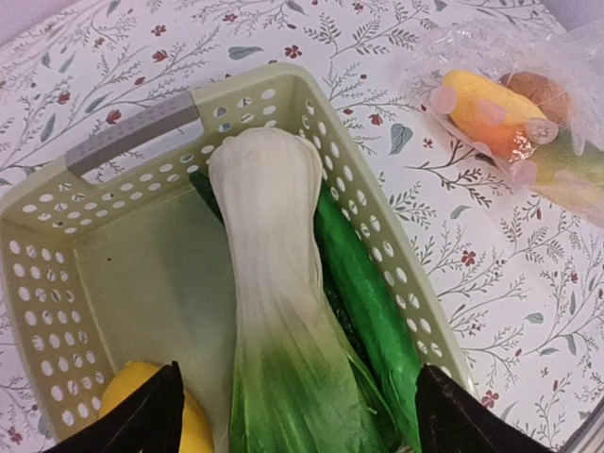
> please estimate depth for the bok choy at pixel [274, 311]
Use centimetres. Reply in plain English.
From the lens, the bok choy at pixel [274, 311] is about 14.5 cm away.
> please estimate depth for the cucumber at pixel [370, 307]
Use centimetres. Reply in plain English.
From the lens, the cucumber at pixel [370, 307] is about 16.7 cm away.
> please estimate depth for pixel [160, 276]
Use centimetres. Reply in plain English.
From the lens, pixel [160, 276] is about 21.0 cm away.
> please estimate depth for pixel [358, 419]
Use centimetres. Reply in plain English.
From the lens, pixel [358, 419] is about 13.8 cm away.
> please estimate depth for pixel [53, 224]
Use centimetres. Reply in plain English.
From the lens, pixel [53, 224] is about 17.3 cm away.
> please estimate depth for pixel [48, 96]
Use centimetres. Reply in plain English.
From the lens, pixel [48, 96] is about 24.1 cm away.
